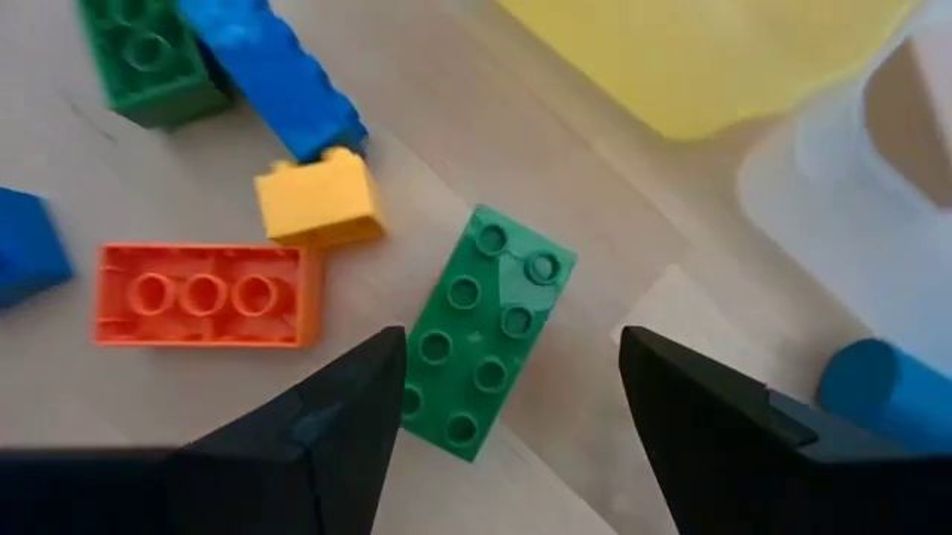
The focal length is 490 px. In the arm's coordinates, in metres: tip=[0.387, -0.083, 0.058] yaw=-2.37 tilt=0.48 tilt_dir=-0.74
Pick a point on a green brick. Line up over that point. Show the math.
Green brick: at (487, 330)
Going straight down, the gripper lands at: (517, 346)
Gap right in the image ≈ -0.009 m
Gap up in the image ≈ 0.004 m
Image right, in the arm's axes = (cos(yaw), sin(yaw)) = (cos(-2.37), sin(-2.37)) = (-0.717, -0.697)
Image up, in the arm's axes = (-sin(yaw), cos(yaw)) = (0.697, -0.717)
Move = gap right × image right + gap up × image up = -0.009 × (-0.717, -0.697) + 0.004 × (0.697, -0.717) = (0.009, 0.003) m
Goal = tip + move = (0.387, -0.083) + (0.009, 0.003) = (0.396, -0.080) m
Distance to move = √(0.009² + 0.003²) = 0.009 m
Lined up before the move (within 0.02 m)? 0.009 < 0.02, so yes
